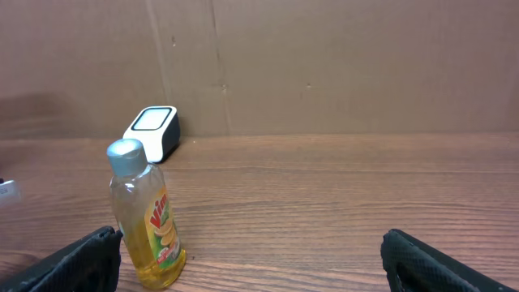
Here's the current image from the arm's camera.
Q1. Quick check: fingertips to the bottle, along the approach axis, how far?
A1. 12.9 centimetres

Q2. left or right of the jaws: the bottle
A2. left

